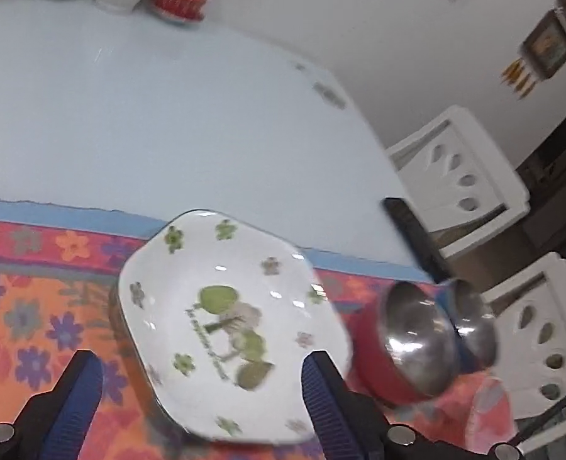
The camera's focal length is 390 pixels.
Estimate the distance that separates the white floral plate at column 231, row 326 and the pale table at column 114, row 121. Roughly is fine.

260 mm

How far away from the viewer does point column 94, row 24 sit? Roughly is fine.

514 mm

Does the pale table at column 114, row 121 fall at a range of less than 870 mm from the camera?

yes

point column 183, row 33 vs the white floral plate at column 231, row 326, which is further away

point column 183, row 33

How far is point column 134, row 443 from me, looking through this camera? Roughly is fine.

204 mm

